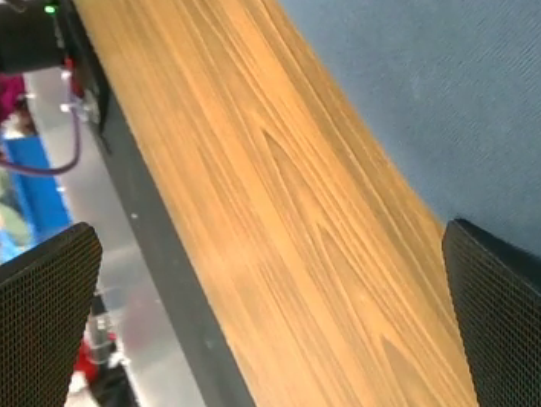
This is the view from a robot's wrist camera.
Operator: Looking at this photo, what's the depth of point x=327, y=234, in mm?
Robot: 220 millimetres
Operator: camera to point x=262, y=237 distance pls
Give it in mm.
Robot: 276 millimetres
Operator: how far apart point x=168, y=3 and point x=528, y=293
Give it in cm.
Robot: 24.1 centimetres
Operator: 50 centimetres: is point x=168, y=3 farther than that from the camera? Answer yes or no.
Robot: no
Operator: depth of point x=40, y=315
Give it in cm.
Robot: 12.0 centimetres
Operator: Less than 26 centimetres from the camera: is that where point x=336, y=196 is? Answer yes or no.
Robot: yes
